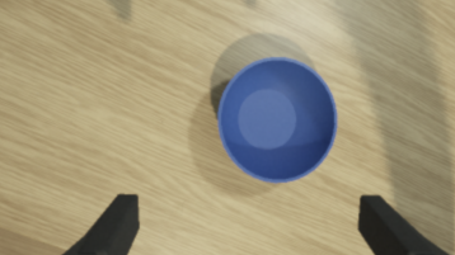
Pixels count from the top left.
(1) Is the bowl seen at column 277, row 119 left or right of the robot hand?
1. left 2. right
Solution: 2
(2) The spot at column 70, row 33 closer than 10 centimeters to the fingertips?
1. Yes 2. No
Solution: 2
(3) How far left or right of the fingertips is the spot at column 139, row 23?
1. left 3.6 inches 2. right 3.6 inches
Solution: 1
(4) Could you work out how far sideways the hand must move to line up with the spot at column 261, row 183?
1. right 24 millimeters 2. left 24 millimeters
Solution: 1
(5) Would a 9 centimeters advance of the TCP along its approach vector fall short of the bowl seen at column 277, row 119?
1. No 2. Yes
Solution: 2
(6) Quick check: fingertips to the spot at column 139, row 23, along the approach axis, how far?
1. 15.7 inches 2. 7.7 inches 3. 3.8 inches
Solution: 2
